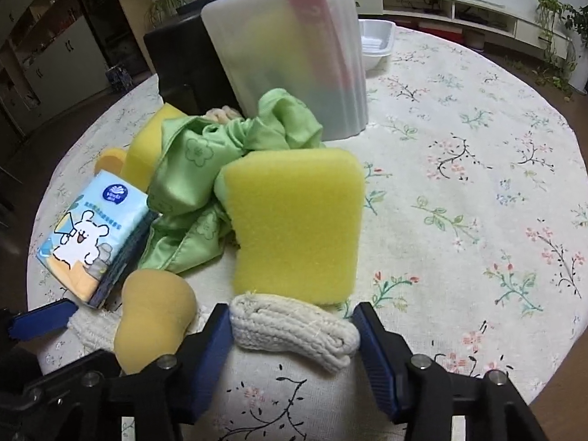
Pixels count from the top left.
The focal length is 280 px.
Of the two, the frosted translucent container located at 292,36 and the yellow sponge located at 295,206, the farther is the frosted translucent container.
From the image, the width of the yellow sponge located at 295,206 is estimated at 0.049 m.
